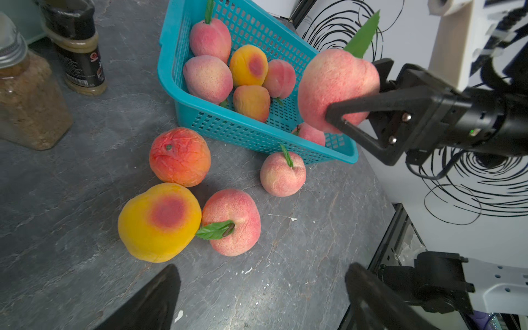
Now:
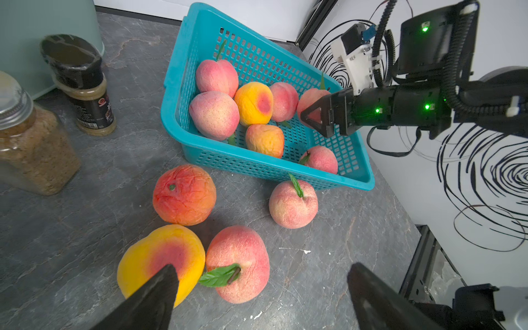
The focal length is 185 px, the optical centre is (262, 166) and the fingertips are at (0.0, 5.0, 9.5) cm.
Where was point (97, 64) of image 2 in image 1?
[89, 13]
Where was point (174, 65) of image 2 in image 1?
[170, 23]
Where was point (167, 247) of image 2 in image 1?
[166, 200]
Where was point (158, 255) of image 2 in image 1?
[158, 206]
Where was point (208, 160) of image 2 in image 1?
[205, 123]
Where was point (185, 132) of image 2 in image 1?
[182, 91]
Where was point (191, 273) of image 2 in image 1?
[189, 225]
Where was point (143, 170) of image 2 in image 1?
[137, 133]
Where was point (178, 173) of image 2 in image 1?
[174, 134]
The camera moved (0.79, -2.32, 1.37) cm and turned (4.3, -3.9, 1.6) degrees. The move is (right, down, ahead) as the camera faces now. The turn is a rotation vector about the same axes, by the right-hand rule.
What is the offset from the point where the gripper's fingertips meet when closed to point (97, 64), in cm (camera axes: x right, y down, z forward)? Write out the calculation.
Match in image 1: (89, 13)
Lens distortion: small
Without the rotation = (89, 13) rotated by (-4.3, 3.9, -1.6) degrees = (116, 47)
Parallax in x = 116 - 97 = 19 px
Pixels from centre = 116 - 262 = -146 px
Depth = (focal length × move right - pixels from centre × move ahead) / parallax = (185 × 0.79 - (-146) × 1.37) / 19 = (146.15 - (-200.02)) / 19 = 346.17 / 19 = 18.2 cm
Right of the camera ≈ -16.3 cm
Down from the camera ≈ -9.5 cm
From the fingertips = (right, down, depth) - fingertips = (-16.3, -9.5, 18.2) - (0.0, 5.0, 9.5) = (-16.3, -14.5, 8.7) cm
Between the fingers? no
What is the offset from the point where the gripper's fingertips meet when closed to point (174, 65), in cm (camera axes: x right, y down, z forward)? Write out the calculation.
Match in image 1: (170, 23)
Lens distortion: small, but non-square pixels can throw off triangulation
Depth ≈ 22.0 cm
Right of the camera ≈ -10.4 cm
Down from the camera ≈ -11.3 cm
From the fingertips = (right, down, depth) - fingertips = (-10.4, -11.3, 22.0) - (0.0, 5.0, 9.5) = (-10.4, -16.3, 12.5) cm
Between the fingers? no
